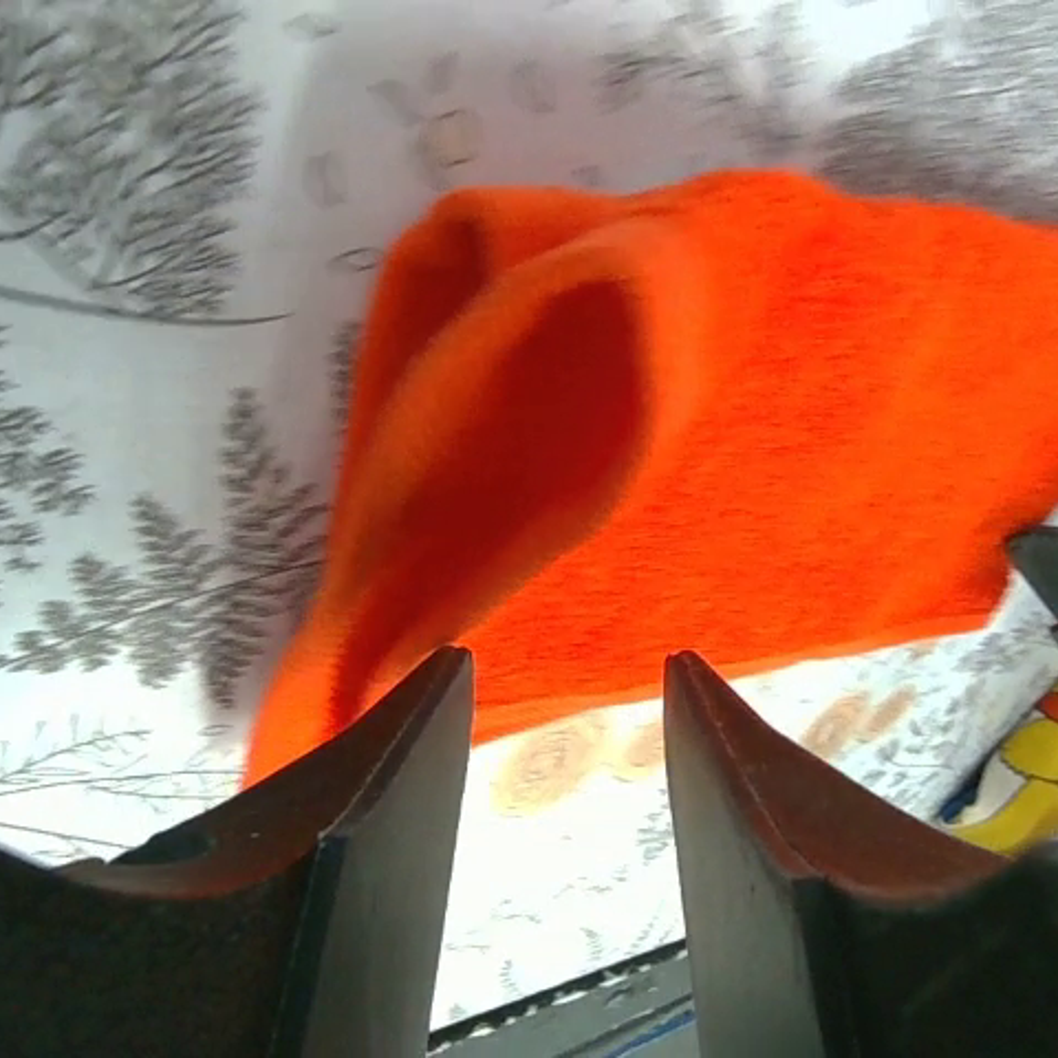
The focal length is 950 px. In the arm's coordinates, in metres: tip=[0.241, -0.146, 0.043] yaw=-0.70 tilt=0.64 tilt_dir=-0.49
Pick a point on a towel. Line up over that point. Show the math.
Towel: at (710, 435)
Where the gripper would land: (510, 603)
Offset right in the picture ≈ 0.052 m
Offset up in the picture ≈ 0.007 m
Picture right, in the arm's axes = (cos(yaw), sin(yaw)) = (cos(-0.70), sin(-0.70)) = (0.765, -0.644)
Picture up, in the arm's axes = (-sin(yaw), cos(yaw)) = (0.644, 0.765)
Move = offset right × picture right + offset up × picture up = 0.052 × (0.765, -0.644) + 0.007 × (0.644, 0.765) = (0.044, -0.028) m
Target = tip + move = (0.241, -0.146) + (0.044, -0.028) = (0.285, -0.174) m
Length of the move = √(0.044² + (-0.028)²) = 0.052 m
Lined up to begin with (within 0.02 m)? 0.052 ≥ 0.02, so no
